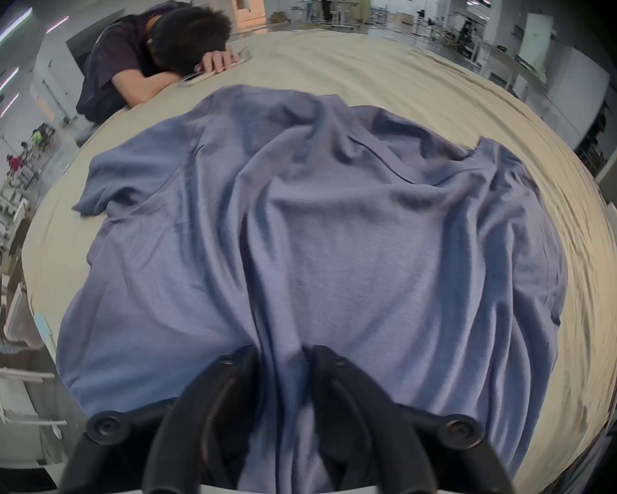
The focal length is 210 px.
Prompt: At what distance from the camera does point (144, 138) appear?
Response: 7.1 inches.

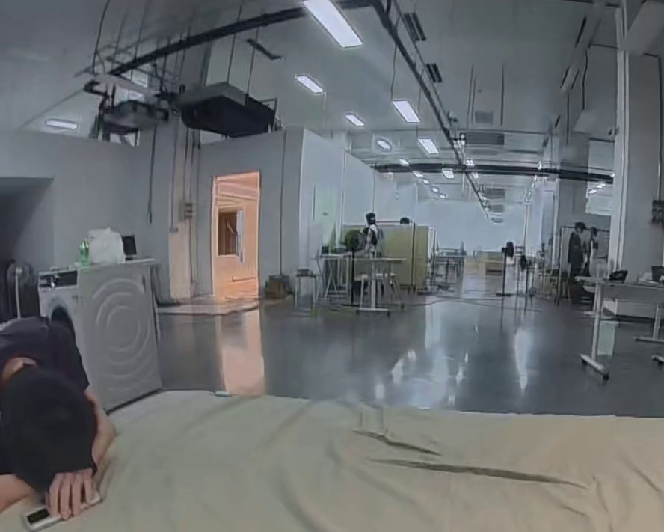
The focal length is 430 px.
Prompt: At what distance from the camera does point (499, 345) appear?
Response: 147.6 inches.

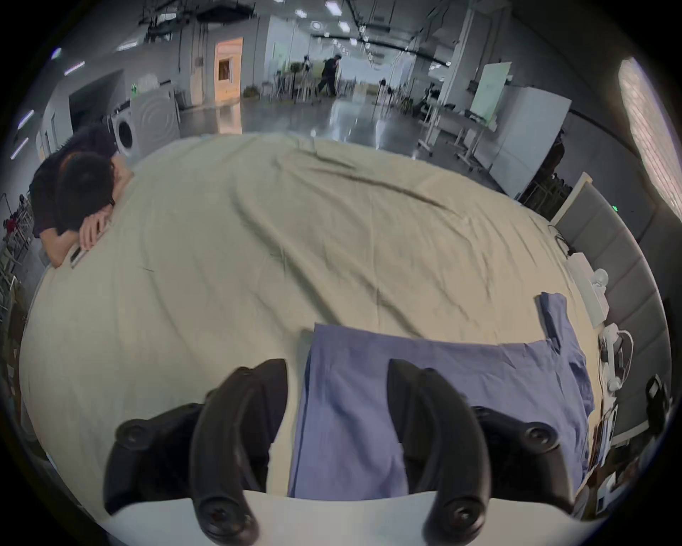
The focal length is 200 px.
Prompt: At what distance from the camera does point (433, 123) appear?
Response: 85.2 inches.

